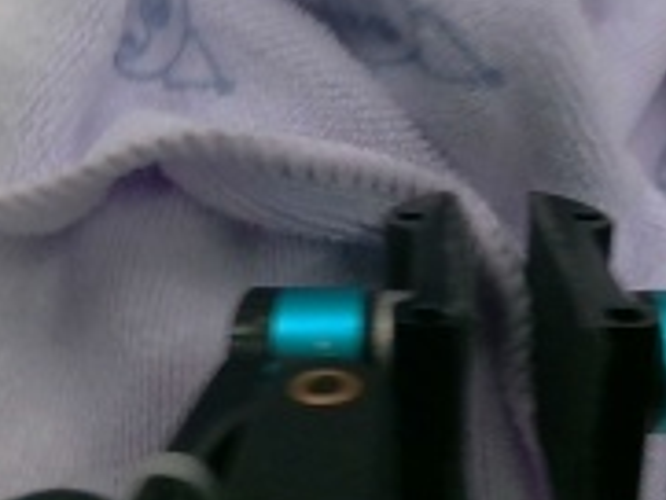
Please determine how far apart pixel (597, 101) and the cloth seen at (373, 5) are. Measured point to point, pixel (597, 101) and the cloth seen at (373, 5) are 3.4 cm apart.
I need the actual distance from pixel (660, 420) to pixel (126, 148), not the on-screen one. Taking depth into account, pixel (660, 420) and pixel (126, 148) are 6.9 cm apart.
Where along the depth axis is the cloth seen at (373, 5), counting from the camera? The picture puts the cloth seen at (373, 5) at a depth of 10.8 cm.
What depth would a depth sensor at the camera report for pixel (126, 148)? In camera coordinates, pixel (126, 148) has a depth of 10.1 cm.
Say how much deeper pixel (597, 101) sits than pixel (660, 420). From the camera, pixel (597, 101) is more distant than pixel (660, 420) by 3.1 cm.
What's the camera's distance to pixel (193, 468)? The range from the camera to pixel (193, 468) is 6.6 cm.
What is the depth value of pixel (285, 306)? The camera's distance to pixel (285, 306) comes out to 8.5 cm.
